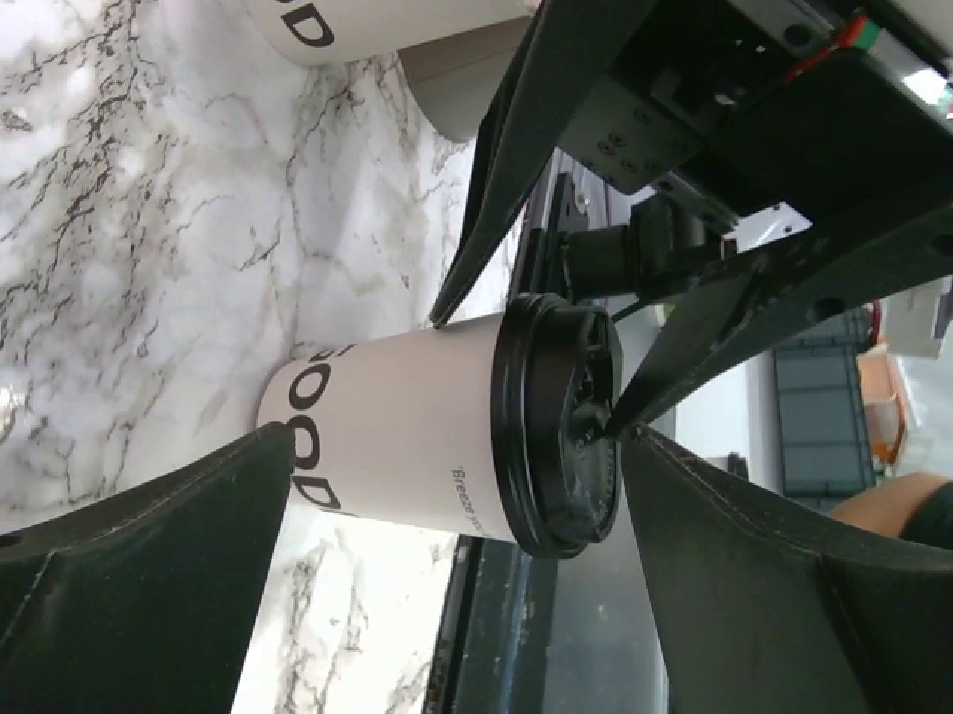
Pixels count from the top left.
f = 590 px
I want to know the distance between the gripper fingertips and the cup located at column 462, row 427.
About 0.020 m.
